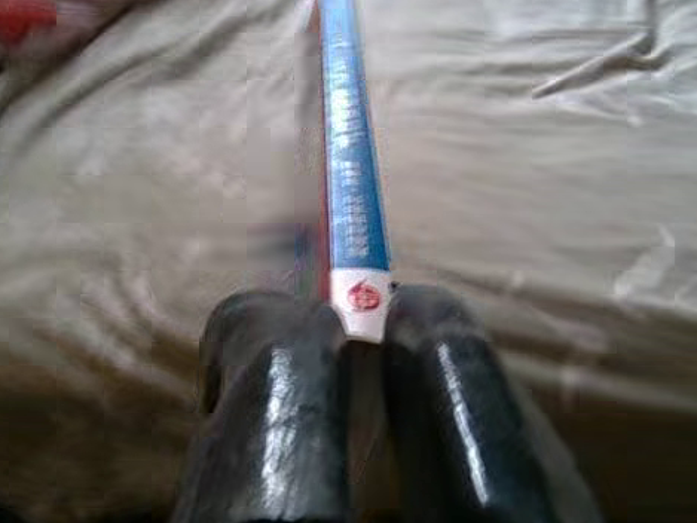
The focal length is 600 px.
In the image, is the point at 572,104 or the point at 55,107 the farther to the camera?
the point at 55,107

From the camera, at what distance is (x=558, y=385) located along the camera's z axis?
337 mm

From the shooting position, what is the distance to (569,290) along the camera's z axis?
1.167ft

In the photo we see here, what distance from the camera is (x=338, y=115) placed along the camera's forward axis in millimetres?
149

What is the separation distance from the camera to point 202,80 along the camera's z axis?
537 millimetres

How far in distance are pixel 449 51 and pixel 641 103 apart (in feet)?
0.53

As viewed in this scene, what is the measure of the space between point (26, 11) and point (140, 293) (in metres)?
0.33

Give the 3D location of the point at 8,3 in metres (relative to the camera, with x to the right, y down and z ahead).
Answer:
(-0.307, -0.232, 0.537)

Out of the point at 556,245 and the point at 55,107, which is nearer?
the point at 556,245

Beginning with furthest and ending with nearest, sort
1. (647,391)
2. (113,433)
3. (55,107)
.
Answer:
(55,107)
(113,433)
(647,391)

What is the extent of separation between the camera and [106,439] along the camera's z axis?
0.39m

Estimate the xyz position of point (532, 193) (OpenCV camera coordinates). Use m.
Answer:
(0.124, -0.046, 0.406)

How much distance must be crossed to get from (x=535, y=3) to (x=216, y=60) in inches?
11.65

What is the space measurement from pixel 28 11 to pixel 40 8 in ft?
0.04

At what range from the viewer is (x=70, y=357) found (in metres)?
0.38

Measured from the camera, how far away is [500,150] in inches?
17.17

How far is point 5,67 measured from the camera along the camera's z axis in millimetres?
538

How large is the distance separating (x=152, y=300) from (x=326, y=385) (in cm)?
35.2

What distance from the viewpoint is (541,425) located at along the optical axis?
0.07 meters

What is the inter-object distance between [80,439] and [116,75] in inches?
13.17

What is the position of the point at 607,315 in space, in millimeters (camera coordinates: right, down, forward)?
(150, 32, 344)

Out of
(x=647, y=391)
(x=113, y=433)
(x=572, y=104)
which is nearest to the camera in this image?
(x=647, y=391)

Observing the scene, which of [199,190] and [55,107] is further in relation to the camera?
[55,107]
